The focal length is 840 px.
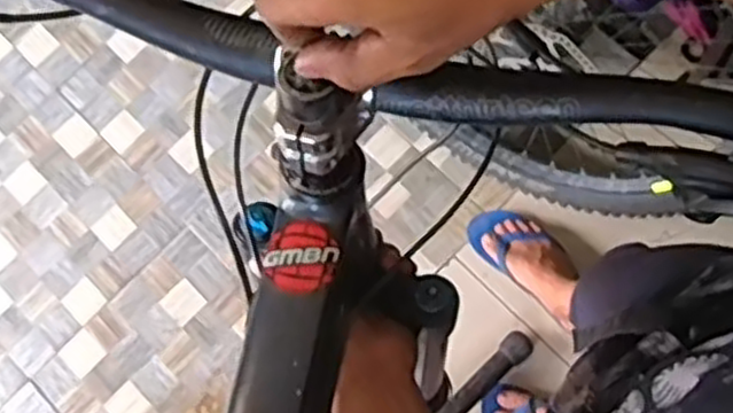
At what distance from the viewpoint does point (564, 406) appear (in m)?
0.597

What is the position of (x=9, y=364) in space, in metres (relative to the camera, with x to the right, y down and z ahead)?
(-0.646, 0.288, 1.549)

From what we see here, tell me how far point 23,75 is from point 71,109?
0.409 ft

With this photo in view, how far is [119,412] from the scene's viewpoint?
1.512m

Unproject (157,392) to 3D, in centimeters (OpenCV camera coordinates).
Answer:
(-37.0, 33.4, 150.7)

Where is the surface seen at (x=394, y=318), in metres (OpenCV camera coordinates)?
(0.021, 0.082, 0.612)

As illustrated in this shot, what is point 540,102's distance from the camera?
0.425 m

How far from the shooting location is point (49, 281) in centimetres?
157.4

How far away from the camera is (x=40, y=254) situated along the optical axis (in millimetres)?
1592

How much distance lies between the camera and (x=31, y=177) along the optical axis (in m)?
1.627

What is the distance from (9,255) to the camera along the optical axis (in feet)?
5.250

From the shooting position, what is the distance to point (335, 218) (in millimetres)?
484

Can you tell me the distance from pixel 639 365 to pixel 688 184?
18.7cm

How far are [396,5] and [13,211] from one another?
57.23 inches

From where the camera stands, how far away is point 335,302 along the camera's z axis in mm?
492
